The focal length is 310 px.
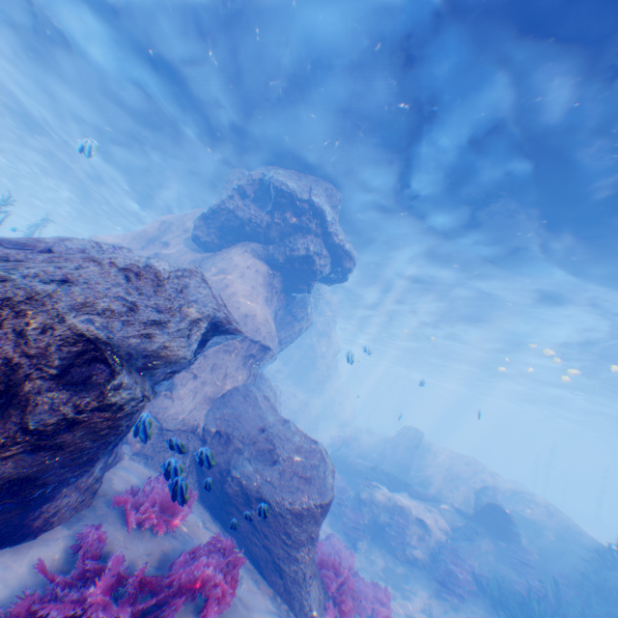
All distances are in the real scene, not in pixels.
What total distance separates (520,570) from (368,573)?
666 cm

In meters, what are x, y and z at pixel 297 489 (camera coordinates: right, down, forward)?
(-0.25, 3.99, 6.85)

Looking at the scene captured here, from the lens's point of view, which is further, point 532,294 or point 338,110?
point 532,294

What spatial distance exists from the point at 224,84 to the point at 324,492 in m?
12.9

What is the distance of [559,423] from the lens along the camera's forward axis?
55906mm

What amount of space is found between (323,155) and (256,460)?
11.1m

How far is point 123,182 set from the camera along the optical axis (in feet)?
69.3

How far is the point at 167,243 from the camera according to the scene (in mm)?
14180

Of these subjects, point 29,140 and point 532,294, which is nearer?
point 532,294

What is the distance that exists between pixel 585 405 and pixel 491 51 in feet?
145

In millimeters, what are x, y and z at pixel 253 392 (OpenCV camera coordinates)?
(-1661, 2498, 9242)

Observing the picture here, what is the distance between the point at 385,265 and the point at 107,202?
23335mm

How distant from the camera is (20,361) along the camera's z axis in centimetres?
279

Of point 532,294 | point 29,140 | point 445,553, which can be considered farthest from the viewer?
point 29,140

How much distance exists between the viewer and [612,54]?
21.7ft

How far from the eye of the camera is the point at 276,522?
21.5 feet

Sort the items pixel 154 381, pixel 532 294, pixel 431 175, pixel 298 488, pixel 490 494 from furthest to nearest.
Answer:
pixel 532 294
pixel 490 494
pixel 431 175
pixel 298 488
pixel 154 381

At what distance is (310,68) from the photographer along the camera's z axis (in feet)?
29.9

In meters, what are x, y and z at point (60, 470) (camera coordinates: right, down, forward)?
(-2.78, 1.81, 3.46)

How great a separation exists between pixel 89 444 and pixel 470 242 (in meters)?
15.6

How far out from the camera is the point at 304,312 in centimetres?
1599

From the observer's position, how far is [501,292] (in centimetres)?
1788

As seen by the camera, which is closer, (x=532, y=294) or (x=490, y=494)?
(x=490, y=494)
